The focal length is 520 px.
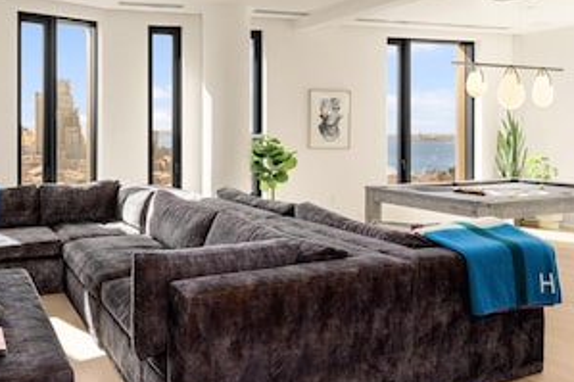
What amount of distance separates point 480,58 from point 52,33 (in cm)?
621

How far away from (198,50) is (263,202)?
10.2ft

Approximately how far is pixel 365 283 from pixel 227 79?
384 cm

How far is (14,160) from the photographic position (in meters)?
5.08

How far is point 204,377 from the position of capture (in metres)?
2.02

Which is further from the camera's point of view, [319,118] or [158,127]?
[319,118]

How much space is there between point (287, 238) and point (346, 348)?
0.54m

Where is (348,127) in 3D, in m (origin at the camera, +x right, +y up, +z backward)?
(0.78, 0.92, -7.62)

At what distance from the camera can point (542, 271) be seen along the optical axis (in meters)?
2.98

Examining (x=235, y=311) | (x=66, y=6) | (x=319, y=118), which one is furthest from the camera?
(x=319, y=118)

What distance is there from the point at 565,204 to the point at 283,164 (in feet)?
8.86

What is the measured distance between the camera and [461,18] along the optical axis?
719cm

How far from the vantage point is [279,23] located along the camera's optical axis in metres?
6.92

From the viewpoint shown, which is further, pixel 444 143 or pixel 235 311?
pixel 444 143

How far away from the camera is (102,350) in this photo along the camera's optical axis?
10.1 feet

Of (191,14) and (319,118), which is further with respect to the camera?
(319,118)

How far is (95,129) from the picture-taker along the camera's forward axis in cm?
577

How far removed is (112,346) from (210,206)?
46.1 inches

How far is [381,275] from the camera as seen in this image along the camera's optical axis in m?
2.48

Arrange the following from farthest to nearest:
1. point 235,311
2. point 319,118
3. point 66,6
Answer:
point 319,118 → point 66,6 → point 235,311

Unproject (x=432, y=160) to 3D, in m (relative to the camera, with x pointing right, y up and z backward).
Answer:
(2.07, 0.51, -8.53)

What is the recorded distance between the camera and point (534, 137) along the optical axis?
27.9 feet

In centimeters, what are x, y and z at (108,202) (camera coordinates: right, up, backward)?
(-176, -11, -491)
